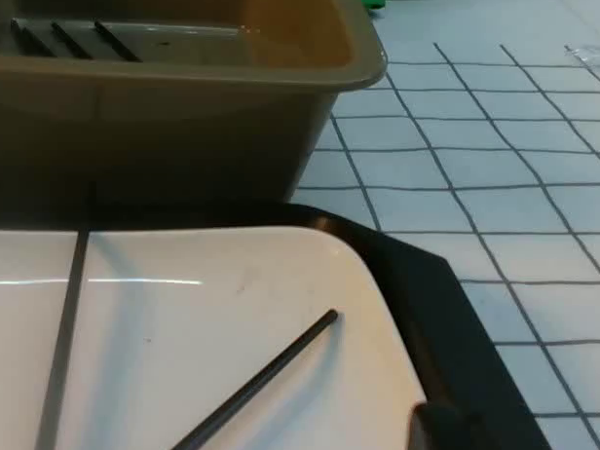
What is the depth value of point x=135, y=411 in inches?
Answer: 12.1 inches.
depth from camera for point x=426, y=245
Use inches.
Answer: 16.9 inches.
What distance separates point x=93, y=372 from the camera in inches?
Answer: 12.6 inches.
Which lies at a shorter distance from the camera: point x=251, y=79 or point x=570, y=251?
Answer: Point x=251, y=79.
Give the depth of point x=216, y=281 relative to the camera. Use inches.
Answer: 14.4 inches.
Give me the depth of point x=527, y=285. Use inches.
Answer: 16.2 inches.
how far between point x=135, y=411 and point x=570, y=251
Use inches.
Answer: 9.2 inches.
